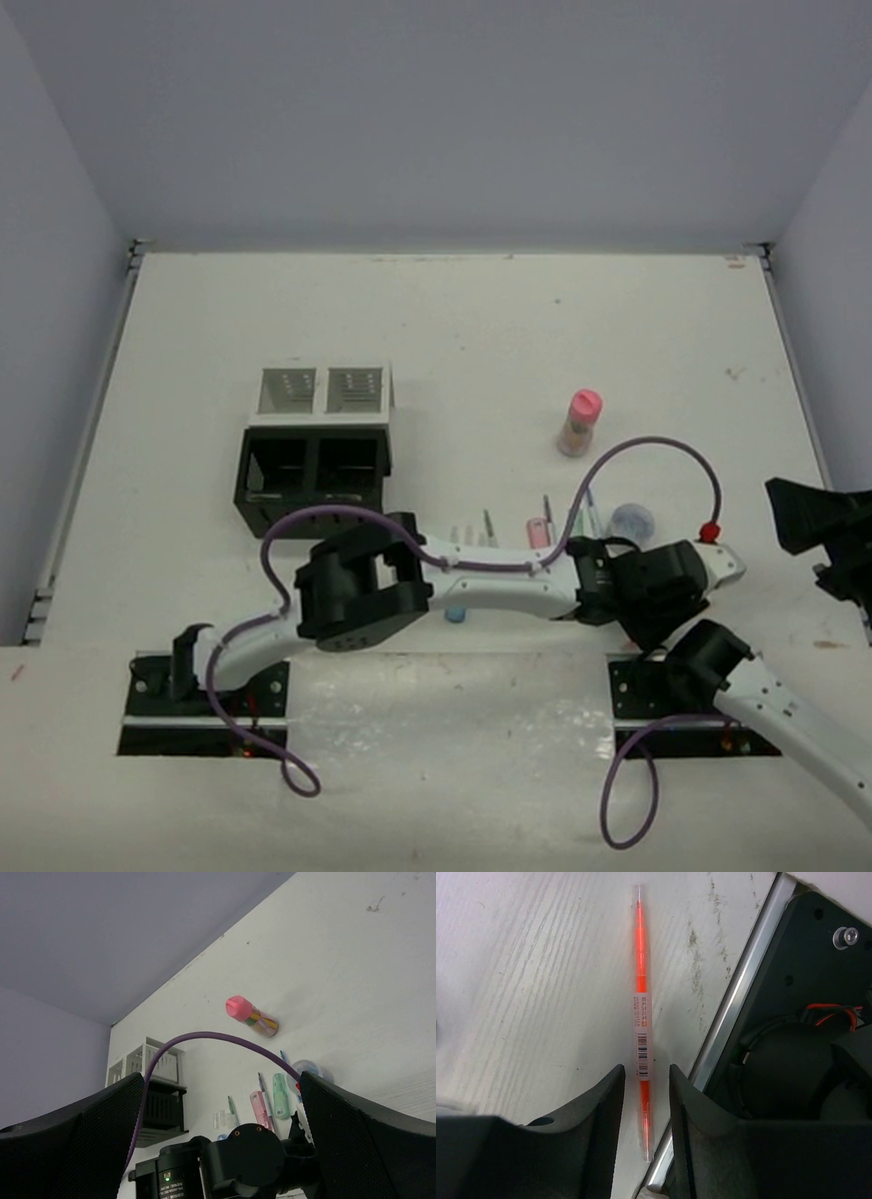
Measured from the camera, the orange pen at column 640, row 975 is 146 millimeters away.
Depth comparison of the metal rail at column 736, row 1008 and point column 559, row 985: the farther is the metal rail at column 736, row 1008.
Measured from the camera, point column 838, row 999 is 168 millimeters away.
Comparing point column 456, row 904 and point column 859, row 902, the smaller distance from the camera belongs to point column 456, row 904.
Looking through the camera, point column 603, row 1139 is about 95 millimeters away.
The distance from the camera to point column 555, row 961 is 135 millimeters.
